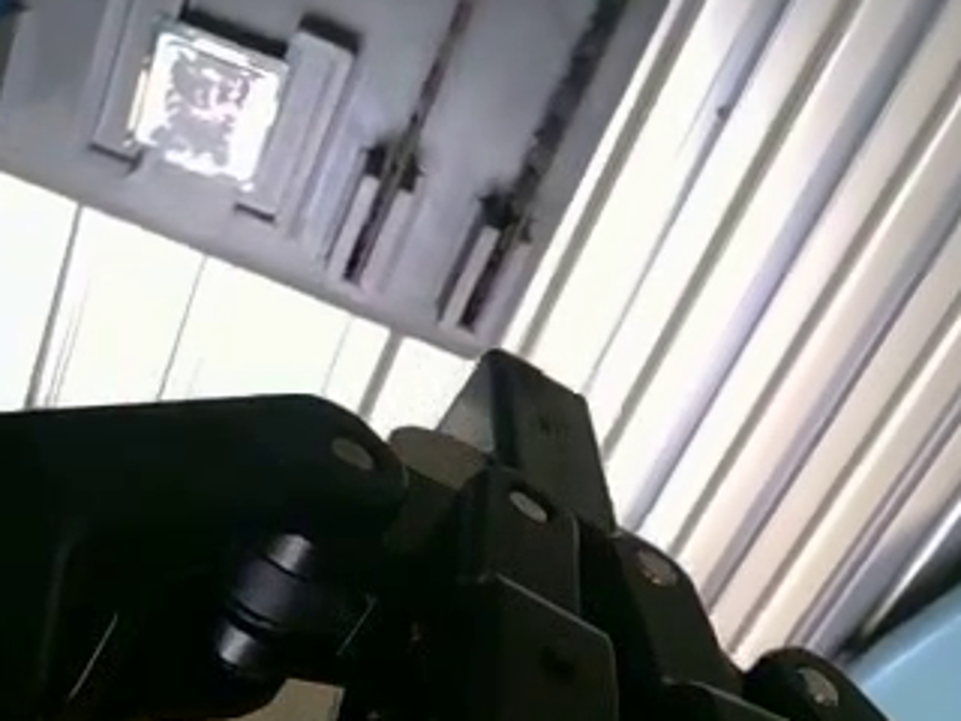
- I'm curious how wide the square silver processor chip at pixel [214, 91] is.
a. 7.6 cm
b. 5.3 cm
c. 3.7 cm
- c.
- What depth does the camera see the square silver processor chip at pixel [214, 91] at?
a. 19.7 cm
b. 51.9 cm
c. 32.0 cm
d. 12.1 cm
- c.
